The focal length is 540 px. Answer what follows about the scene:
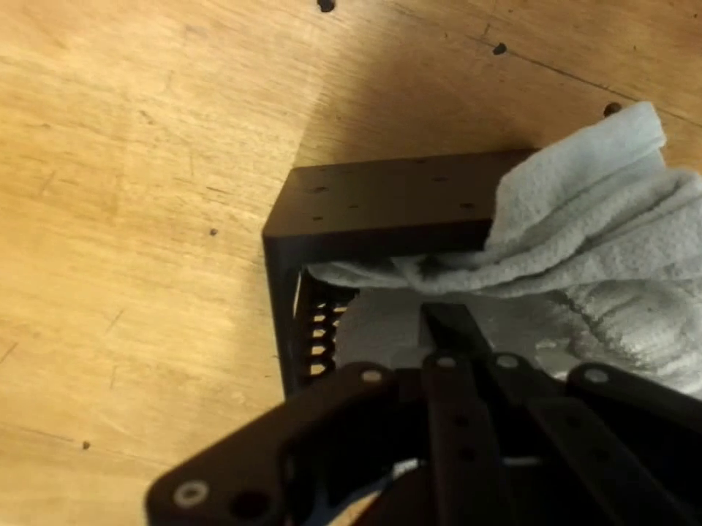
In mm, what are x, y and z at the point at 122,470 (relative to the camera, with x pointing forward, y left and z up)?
(355, 152, -138)

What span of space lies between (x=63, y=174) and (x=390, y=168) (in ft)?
0.578

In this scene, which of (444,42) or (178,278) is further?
(178,278)

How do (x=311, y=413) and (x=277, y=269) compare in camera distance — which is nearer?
(x=311, y=413)

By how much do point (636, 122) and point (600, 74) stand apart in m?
0.137

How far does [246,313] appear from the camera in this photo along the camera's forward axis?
0.320m

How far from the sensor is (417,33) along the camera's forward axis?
27.1 centimetres

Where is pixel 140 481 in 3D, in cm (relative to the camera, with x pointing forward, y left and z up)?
(35.8, 14.1, -14.6)

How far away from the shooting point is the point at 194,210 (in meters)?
0.298

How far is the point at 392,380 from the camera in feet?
0.392

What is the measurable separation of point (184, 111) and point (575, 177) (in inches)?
7.96

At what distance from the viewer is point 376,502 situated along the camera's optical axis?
88 millimetres

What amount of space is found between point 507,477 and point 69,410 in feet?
1.085

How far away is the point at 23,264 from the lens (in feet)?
1.003

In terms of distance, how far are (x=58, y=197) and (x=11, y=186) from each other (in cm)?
2.5

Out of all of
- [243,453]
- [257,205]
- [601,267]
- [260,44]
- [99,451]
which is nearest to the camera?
[243,453]

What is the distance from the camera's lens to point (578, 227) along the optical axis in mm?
159

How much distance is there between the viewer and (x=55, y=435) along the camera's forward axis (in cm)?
34.4

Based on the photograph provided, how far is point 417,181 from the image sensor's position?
23.2cm

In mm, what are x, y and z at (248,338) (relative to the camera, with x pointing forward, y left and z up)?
(325, 62, -46)

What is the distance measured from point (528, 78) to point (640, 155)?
0.131 m

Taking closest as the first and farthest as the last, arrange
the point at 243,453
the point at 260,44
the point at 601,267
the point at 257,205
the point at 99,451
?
the point at 243,453, the point at 601,267, the point at 260,44, the point at 257,205, the point at 99,451
